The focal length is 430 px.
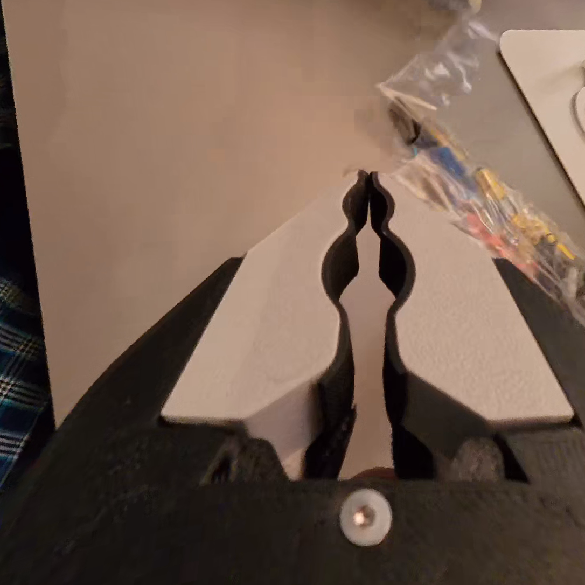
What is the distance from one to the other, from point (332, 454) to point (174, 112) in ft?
0.649

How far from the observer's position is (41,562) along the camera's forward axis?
0.200 ft

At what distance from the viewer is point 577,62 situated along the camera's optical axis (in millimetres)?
345

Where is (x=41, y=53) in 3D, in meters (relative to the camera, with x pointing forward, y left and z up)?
(0.237, 0.129, 0.128)

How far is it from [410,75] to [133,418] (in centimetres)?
30.7

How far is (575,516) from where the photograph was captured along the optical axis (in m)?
0.050

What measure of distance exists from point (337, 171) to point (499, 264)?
188 millimetres

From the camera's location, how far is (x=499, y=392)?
66 mm

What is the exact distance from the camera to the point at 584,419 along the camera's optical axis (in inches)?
2.41

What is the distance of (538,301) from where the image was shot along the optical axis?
7.9 centimetres

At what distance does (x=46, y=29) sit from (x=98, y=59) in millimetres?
30

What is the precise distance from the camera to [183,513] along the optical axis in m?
0.058

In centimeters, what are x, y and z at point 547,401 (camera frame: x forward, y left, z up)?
(6.4, -3.9, -1.6)

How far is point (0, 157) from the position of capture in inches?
10.19

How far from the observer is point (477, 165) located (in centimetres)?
28.6

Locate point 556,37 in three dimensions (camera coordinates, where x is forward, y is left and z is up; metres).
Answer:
(0.348, -0.257, 0.247)
